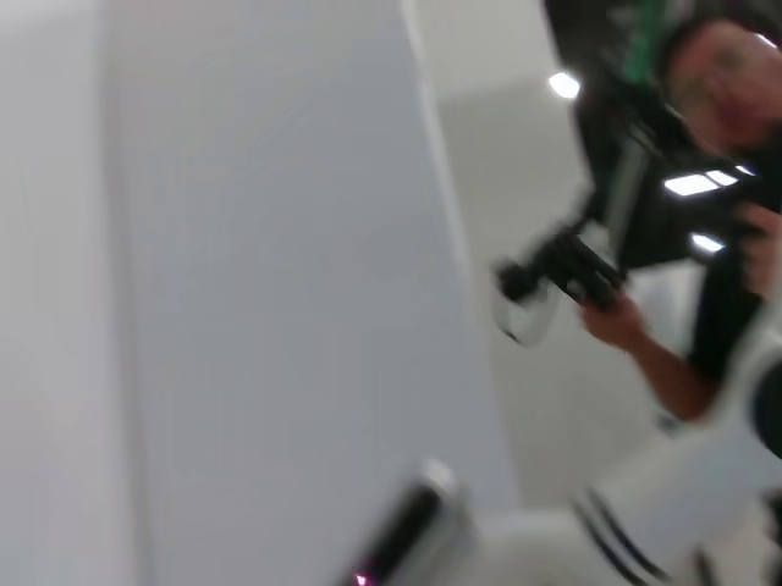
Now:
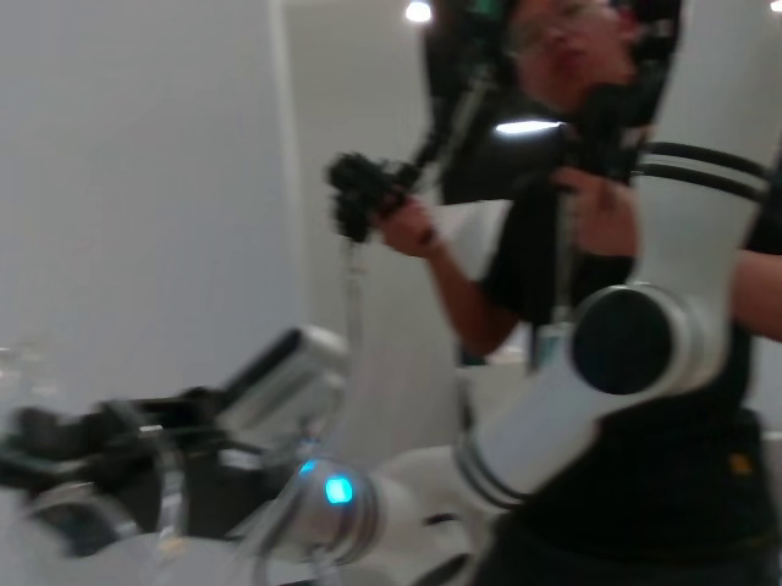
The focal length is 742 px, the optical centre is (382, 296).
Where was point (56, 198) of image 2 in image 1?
[296, 324]
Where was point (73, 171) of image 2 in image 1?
[309, 299]
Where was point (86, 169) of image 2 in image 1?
[319, 296]
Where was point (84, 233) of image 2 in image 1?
[321, 353]
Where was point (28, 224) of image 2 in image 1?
[275, 349]
